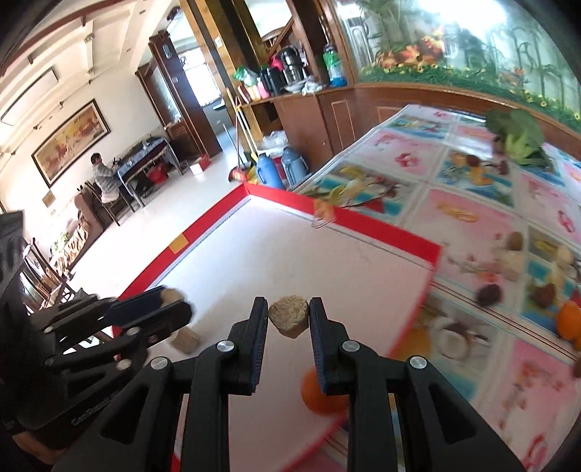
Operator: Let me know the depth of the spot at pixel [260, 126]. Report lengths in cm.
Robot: 183.0 centimetres
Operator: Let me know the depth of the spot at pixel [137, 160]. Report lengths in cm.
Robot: 266.1 centimetres
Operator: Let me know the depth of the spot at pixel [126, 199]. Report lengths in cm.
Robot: 280.3 centimetres
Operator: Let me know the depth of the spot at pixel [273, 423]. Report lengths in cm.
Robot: 11.4 centimetres
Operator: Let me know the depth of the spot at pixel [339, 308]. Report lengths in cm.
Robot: 16.5 centimetres
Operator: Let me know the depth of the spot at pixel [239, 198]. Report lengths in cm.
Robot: 30.0 centimetres
